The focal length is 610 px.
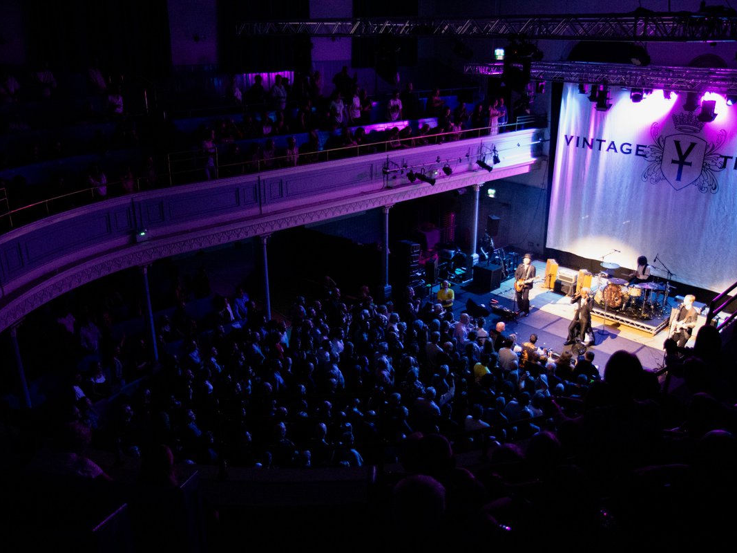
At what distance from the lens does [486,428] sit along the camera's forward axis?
4.37 metres

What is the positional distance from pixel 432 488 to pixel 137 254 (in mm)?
8408

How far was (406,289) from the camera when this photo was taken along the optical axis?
12.8 m

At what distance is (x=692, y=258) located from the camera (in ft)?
49.8

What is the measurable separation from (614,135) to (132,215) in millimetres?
12167

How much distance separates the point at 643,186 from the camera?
51.5 feet

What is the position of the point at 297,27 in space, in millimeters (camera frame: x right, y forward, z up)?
(-1517, 12937, 5303)

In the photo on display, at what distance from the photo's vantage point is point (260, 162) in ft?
38.0

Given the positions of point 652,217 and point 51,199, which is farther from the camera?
point 652,217

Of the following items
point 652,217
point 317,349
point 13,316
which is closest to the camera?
point 13,316

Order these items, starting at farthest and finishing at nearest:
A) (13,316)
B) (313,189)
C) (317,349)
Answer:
(313,189), (317,349), (13,316)

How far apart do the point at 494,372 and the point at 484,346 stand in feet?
2.72

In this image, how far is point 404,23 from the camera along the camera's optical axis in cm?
1112

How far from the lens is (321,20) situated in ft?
39.0

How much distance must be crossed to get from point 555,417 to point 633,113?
13127mm

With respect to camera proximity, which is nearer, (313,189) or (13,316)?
(13,316)

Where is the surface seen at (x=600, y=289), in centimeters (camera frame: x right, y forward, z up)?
(553, 1444, -31)

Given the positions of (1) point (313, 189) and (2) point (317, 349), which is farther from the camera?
(1) point (313, 189)

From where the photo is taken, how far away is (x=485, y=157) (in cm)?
1613

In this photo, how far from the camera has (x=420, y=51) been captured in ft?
62.1

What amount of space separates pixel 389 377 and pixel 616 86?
1052cm

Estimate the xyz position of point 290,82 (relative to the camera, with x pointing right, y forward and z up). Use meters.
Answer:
(-2.04, 15.87, 5.08)

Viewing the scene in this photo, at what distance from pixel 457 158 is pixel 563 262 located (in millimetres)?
5021
